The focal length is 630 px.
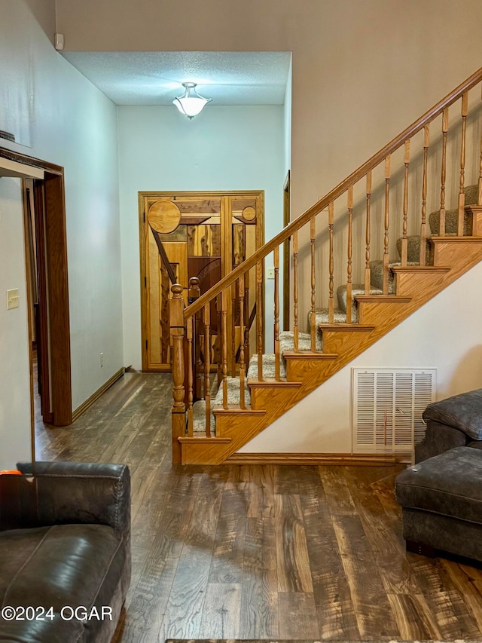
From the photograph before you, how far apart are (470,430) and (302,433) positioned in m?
1.16

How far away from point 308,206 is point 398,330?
4.53 ft

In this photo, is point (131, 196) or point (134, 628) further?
point (131, 196)

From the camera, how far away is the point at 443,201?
12.5 ft

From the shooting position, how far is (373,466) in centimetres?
403

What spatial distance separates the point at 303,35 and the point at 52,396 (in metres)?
3.40

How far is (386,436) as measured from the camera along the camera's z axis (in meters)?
4.04

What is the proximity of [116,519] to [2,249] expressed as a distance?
6.15 ft

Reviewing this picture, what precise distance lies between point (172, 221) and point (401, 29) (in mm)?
3136

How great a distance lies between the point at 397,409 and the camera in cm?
403

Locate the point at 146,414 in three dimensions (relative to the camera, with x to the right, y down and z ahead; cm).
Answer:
(-79, 78, 527)

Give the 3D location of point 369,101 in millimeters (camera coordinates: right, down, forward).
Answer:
(970, -1661, 4738)

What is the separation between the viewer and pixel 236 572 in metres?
2.71

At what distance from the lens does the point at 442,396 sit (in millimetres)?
4004

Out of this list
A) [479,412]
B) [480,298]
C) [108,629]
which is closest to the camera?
[108,629]

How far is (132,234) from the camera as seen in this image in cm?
693

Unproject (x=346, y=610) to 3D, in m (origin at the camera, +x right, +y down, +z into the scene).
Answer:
(0.40, 1.11, 2.41)

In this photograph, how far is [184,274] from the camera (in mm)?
6984

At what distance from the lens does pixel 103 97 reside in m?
6.14

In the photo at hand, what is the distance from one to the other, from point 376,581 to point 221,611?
670 millimetres

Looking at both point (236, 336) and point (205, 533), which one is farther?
point (236, 336)

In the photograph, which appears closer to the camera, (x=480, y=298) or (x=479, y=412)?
(x=479, y=412)

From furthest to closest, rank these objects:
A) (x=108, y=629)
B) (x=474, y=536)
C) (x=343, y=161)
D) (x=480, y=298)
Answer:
(x=343, y=161) > (x=480, y=298) > (x=474, y=536) > (x=108, y=629)
